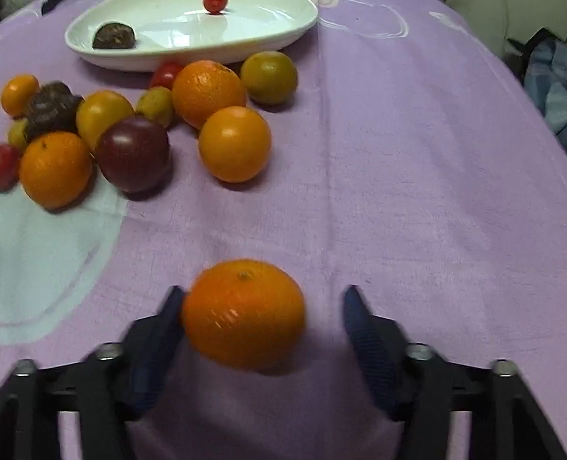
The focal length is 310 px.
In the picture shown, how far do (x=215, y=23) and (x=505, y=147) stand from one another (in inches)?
11.97

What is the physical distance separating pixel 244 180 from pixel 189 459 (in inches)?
5.11

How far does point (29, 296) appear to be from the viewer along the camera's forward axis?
11.0 centimetres

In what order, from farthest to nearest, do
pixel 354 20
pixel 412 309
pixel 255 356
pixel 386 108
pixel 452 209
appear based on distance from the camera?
pixel 354 20, pixel 386 108, pixel 452 209, pixel 412 309, pixel 255 356

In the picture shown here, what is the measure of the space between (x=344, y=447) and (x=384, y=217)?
0.364 feet

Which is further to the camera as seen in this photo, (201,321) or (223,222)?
(223,222)

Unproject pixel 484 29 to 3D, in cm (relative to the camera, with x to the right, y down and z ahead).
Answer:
(80.3, -76.0, 81.8)

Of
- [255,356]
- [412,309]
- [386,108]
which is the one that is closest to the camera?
[255,356]

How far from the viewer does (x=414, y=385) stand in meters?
0.07

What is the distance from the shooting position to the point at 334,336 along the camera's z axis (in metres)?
0.12

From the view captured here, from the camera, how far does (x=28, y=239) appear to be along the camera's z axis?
0.13 meters

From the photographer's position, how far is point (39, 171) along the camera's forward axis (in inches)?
4.62

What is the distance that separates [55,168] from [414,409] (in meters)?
0.17

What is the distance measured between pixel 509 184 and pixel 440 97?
0.10 metres

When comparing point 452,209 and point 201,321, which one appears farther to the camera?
point 452,209

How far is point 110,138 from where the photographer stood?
12.7 cm

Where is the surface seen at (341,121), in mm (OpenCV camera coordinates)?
(39, -71, 194)

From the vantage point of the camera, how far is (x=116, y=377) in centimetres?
6.6

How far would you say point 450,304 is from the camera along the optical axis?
12.9cm

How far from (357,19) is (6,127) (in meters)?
0.39

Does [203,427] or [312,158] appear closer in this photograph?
[203,427]

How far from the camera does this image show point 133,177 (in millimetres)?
133

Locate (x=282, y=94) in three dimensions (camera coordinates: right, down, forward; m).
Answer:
(0.000, -0.087, 0.185)
